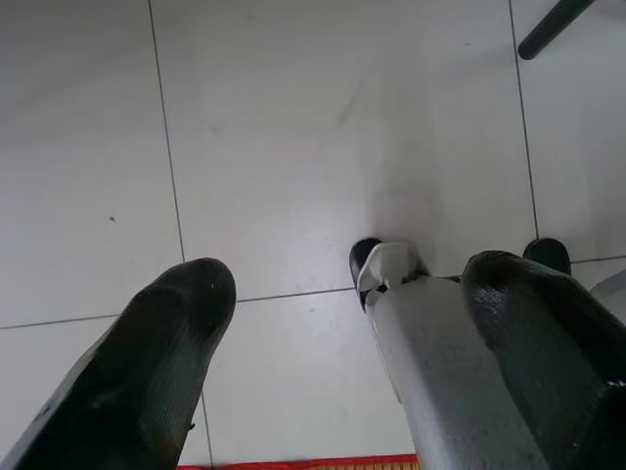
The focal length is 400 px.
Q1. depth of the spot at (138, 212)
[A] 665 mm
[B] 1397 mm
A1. [A] 665 mm

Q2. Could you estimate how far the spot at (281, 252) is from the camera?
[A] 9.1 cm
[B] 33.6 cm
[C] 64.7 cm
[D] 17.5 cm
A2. [C] 64.7 cm

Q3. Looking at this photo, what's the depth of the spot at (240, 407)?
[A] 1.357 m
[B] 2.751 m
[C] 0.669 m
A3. [C] 0.669 m

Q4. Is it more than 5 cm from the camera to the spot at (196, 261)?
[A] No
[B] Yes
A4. [B] Yes

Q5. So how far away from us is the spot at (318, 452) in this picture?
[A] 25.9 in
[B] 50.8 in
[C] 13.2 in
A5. [A] 25.9 in

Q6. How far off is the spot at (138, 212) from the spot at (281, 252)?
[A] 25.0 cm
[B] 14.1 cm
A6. [A] 25.0 cm

